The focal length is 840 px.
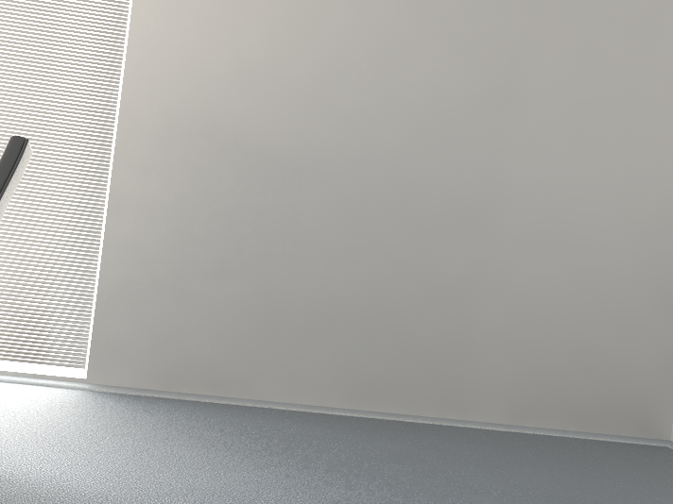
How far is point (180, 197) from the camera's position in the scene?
426 cm

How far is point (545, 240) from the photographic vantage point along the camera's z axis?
4404 millimetres

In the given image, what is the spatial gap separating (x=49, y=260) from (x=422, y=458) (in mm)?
2119

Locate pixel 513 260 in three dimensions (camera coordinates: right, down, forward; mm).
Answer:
(939, 47, 4392)

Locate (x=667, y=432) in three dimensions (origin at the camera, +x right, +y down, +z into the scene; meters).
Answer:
(1.81, 0.99, 4.46)

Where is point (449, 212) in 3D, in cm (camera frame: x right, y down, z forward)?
(59, -21, 437)

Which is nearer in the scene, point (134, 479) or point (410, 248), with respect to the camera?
point (134, 479)

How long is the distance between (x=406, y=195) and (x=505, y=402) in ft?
3.99

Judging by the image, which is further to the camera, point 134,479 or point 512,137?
point 512,137

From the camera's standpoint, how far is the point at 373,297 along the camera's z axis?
14.2 feet

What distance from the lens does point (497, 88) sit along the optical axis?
438cm

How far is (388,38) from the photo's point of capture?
4338 mm

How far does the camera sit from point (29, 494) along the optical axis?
8.21 ft

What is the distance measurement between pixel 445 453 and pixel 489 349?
88cm

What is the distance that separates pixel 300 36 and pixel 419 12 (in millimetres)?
630

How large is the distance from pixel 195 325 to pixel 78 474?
156 cm

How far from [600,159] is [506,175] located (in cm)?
53

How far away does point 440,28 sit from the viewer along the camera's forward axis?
4359 millimetres

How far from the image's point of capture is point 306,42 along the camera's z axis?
4305mm

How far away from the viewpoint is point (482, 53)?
4375 millimetres
